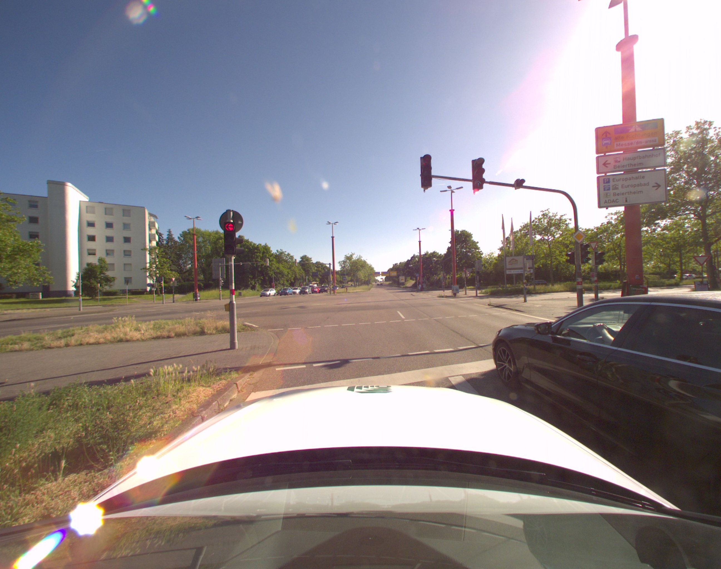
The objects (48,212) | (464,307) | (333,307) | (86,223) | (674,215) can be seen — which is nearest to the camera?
(464,307)

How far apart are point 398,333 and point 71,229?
6848 cm

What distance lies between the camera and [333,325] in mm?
10570

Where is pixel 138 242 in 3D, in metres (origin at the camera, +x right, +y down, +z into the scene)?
(-47.45, -8.44, 56.47)

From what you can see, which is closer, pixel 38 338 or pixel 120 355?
pixel 120 355

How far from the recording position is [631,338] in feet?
7.13

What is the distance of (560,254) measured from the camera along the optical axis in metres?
36.2

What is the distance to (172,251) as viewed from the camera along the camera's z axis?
261 ft

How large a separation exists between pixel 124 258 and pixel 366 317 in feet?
214

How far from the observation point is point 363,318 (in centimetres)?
1234

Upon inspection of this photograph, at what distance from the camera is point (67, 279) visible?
48.1 meters

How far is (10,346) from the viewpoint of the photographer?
794 centimetres

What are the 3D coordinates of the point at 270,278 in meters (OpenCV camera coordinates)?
(-27.65, -1.17, 78.74)

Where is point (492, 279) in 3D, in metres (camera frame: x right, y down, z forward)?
(30.96, -0.89, 65.92)

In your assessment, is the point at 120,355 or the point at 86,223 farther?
the point at 86,223

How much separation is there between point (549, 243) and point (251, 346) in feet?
140

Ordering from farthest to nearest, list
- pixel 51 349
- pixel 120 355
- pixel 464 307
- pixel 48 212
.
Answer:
1. pixel 48 212
2. pixel 464 307
3. pixel 51 349
4. pixel 120 355

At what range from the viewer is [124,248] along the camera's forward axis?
2174 inches

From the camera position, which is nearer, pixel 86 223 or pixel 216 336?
pixel 216 336

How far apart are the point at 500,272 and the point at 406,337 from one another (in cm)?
6698

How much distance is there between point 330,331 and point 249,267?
59.8 meters

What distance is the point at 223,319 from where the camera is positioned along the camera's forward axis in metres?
9.75

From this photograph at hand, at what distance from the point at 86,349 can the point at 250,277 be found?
59.0 meters
